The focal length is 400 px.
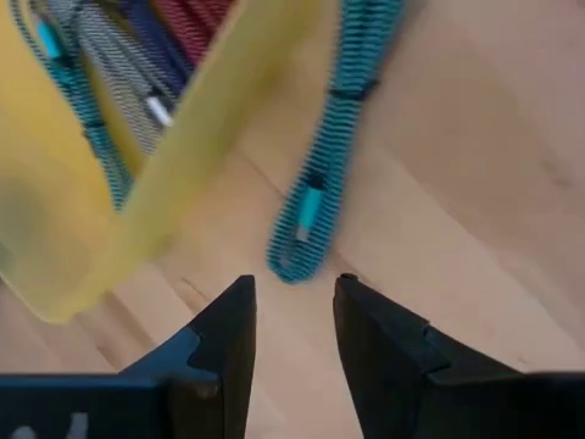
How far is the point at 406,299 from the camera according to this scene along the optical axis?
17.1 cm

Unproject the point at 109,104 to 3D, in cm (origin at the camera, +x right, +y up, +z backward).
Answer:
(-9.6, 6.0, -20.0)

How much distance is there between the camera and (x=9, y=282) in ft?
0.909

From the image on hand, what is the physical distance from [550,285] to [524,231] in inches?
0.89

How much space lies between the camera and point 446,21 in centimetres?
14.0

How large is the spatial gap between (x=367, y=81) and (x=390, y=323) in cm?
10.3

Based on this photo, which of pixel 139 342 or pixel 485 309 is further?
pixel 139 342

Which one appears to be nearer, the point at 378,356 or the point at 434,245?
the point at 378,356

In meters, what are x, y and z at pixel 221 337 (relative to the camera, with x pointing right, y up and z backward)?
(-0.012, -0.020, -0.067)

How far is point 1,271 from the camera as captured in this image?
0.905ft

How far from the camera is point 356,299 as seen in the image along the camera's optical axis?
0.089 m

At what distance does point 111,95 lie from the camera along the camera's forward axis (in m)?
0.197

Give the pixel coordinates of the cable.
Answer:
(326, 171)

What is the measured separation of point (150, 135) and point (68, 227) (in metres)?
0.095

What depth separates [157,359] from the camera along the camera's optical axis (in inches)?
2.34

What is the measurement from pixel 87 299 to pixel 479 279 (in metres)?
0.228

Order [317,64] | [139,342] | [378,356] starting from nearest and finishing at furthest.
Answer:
[378,356] → [317,64] → [139,342]

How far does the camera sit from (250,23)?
0.153 meters
